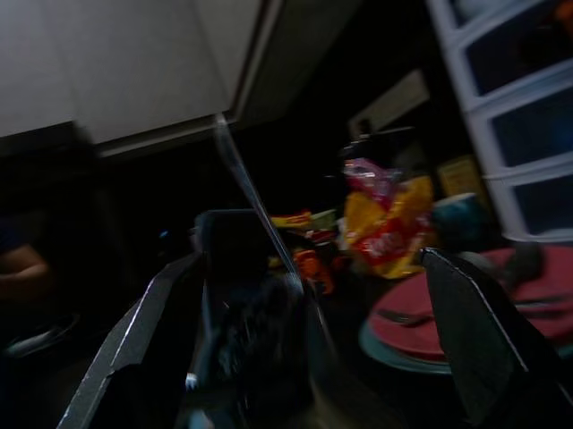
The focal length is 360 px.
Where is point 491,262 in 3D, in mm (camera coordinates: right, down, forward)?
(238, 64, 411)

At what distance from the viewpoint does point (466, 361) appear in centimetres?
8.3

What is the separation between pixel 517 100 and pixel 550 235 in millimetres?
189

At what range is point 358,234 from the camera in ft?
2.08

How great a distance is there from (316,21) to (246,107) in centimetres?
47.7

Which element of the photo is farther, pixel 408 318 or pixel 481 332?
pixel 408 318

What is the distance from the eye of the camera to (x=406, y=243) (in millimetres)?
583

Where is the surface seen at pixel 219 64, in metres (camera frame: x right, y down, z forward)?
(-0.249, -0.546, 1.393)

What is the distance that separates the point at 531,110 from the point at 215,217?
465mm

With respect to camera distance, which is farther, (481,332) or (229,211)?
(229,211)

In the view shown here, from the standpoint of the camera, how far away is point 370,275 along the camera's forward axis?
635mm

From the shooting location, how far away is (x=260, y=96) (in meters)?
1.30

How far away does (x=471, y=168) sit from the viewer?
2.393ft

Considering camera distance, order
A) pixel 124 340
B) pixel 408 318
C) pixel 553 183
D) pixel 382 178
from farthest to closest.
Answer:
pixel 382 178
pixel 553 183
pixel 408 318
pixel 124 340

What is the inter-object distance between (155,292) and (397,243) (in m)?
0.55

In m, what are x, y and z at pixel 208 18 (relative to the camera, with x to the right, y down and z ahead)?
(-0.280, -0.691, 1.328)

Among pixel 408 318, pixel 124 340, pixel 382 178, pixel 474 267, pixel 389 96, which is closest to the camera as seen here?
pixel 124 340

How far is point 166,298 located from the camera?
77mm

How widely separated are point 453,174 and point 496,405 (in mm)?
752

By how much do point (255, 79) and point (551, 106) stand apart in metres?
0.85

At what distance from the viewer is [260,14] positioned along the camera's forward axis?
867 millimetres

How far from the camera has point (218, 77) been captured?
1.43 m
